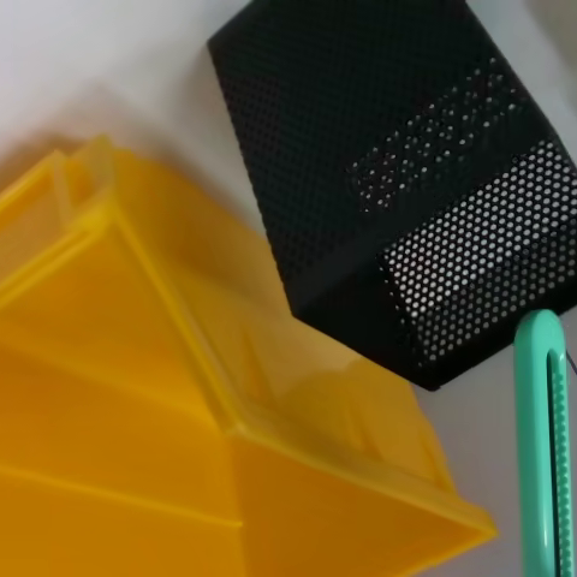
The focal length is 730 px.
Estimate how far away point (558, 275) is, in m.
0.210
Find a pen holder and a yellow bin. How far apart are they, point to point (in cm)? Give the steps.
Pen holder: pixel (417, 192), depth ~ 15.9 cm
Yellow bin: pixel (153, 445), depth ~ 34.7 cm
Difference across the image ~ 14.7 cm
Depth difference = 34.7 - 15.9 = 18.8 cm
Straight-line distance = sqrt(difference across the image**2 + depth difference**2) = sqrt(14.7**2 + 18.8**2) = 23.9 cm
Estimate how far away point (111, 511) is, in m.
0.309
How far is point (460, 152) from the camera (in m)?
0.156
